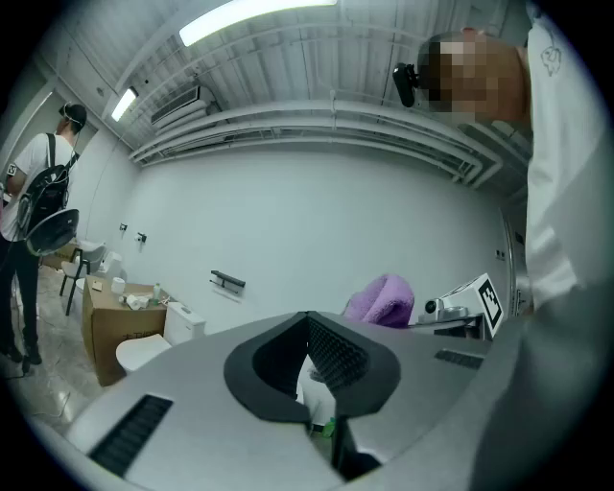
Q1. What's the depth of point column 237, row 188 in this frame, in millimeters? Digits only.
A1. 1358

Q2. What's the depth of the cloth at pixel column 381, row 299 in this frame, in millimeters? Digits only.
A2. 112

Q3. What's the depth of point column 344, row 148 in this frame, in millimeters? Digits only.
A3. 1346

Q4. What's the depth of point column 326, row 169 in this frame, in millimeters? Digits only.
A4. 1285

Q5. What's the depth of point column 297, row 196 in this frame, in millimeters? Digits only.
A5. 1232

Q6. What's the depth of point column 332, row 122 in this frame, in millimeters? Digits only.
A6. 1052

